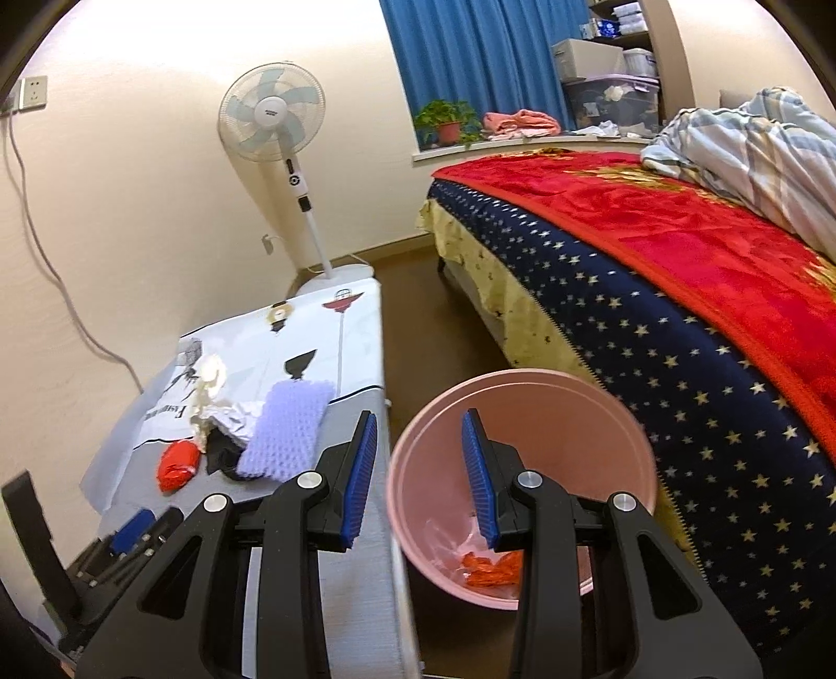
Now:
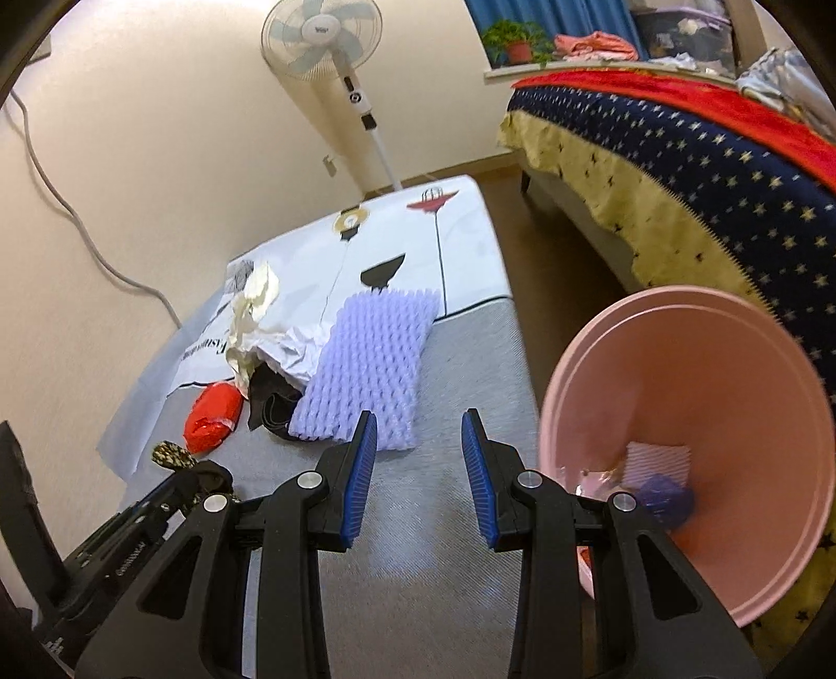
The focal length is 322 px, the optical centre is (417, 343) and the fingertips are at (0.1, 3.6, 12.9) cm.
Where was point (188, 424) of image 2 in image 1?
[160, 469]
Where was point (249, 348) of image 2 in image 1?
[207, 416]
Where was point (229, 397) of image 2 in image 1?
[190, 450]
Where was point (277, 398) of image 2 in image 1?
[227, 452]
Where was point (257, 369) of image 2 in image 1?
[211, 431]
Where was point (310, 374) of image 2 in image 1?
[249, 436]
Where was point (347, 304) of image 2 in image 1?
[273, 388]
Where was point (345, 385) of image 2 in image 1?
[271, 443]
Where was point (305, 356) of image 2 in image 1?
[246, 424]
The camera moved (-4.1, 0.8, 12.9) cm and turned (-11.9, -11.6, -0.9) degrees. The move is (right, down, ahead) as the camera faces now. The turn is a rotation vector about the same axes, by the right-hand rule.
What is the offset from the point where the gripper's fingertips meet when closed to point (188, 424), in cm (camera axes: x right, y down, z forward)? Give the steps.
In image 1: (160, 469)
Lens distortion: too large to triangulate
Estimated depth ≈ 24.8 cm
Right of the camera ≈ -22.3 cm
Down from the camera ≈ 7.9 cm
From the fingertips = (right, down, depth) − fingertips = (-22.3, 7.9, 24.8) − (0.1, 3.6, 12.9) = (-22.4, 4.3, 11.9) cm
Between the fingers? no
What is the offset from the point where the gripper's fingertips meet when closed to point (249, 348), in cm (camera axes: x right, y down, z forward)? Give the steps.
In image 1: (207, 416)
Lens distortion: too large to triangulate
Estimated depth ≈ 24.7 cm
Right of the camera ≈ -14.2 cm
Down from the camera ≈ 0.4 cm
From the fingertips = (right, down, depth) − fingertips = (-14.2, 0.4, 24.7) − (0.1, 3.6, 12.9) = (-14.3, -3.2, 11.8) cm
Between the fingers? no
